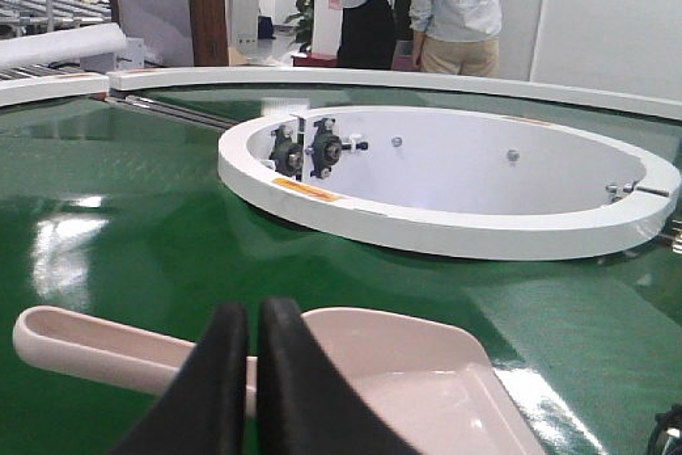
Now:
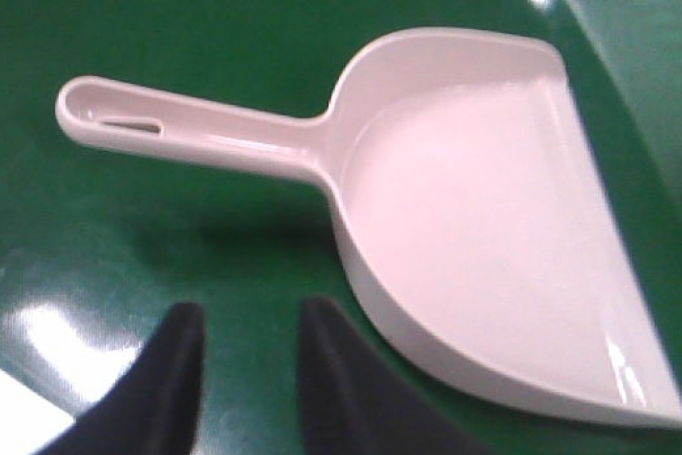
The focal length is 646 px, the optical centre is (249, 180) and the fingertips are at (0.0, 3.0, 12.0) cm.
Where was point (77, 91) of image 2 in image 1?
[35, 315]
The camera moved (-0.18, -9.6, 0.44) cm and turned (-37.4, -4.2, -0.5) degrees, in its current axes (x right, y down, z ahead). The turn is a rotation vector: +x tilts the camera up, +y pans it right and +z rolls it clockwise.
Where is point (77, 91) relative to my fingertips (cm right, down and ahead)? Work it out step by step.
Match in image 1: (35, 315)
Lens distortion: small
Without the rotation = (35, 315) rotated by (37.4, 4.2, 0.5) degrees = (73, -130)
Disparity in y = -130 − 91 = -221 px
Pixels from centre = -130 − 180 = -310 px
Depth = (focal length × move down − pixels from centre × move ahead) ÷ disparity = (646 × (-9.6) − (-310) × 0.44) ÷ (-221) = (-6201.6 − (-136.4)) ÷ (-221) = -6065.2 ÷ (-221) = 27.4 cm
Right of the camera = (x − centre x) × depth ÷ focal length = (77 − 249) × 27.4 ÷ 646 = -7.3 cm
Down from the camera = (y − centre y) × depth ÷ focal length = (91 − 180) × 27.4 ÷ 646 = -3.8 cm
Offset = (right, down, depth) − fingertips = (-7.3, -3.8, 27.4) − (0.0, 3.0, 12.0) = (-7.3, -6.8, 15.4) cm
Between the fingers? no
